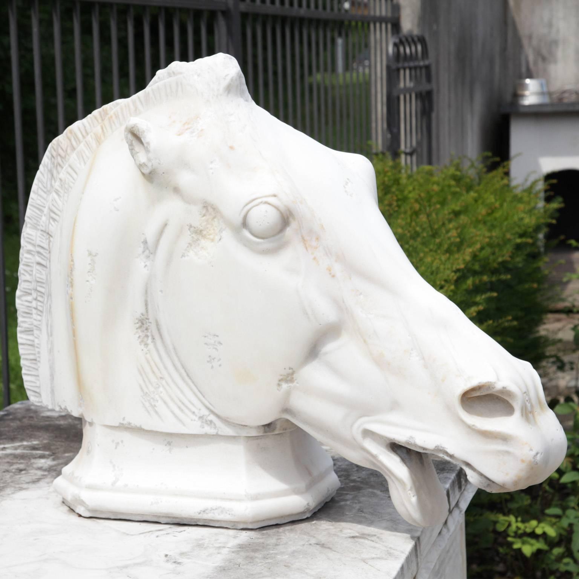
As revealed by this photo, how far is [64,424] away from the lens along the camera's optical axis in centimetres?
219

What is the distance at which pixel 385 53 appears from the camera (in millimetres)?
5758

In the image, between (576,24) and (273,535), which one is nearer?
(273,535)

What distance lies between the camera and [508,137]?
9.49 metres

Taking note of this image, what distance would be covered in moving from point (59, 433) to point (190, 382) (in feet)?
2.55

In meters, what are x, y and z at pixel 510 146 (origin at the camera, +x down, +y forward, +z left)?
(-1.51, 8.87, -2.33)

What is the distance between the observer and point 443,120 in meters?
6.91

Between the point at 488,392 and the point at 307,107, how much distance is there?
10.8 feet

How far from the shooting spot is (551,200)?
375 inches

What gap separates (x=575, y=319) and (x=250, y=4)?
12.5 ft

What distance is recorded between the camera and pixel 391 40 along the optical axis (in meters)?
5.58

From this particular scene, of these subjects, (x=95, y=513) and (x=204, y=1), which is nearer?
(x=95, y=513)

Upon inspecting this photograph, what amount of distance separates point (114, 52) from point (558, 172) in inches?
299

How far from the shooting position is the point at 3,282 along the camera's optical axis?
2814mm

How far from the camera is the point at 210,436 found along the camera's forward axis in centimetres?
150

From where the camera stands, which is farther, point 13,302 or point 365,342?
point 13,302

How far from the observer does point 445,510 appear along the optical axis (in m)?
1.44

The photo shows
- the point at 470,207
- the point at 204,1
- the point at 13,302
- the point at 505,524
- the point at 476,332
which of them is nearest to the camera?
the point at 476,332

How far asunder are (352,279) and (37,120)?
195cm

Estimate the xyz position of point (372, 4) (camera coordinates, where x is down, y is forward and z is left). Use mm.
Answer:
(-1873, 5523, -543)

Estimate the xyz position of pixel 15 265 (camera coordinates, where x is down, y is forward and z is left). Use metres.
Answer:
(-0.20, 6.87, 2.24)

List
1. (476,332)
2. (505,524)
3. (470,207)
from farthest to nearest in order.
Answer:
1. (470,207)
2. (505,524)
3. (476,332)

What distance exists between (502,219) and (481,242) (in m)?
0.73
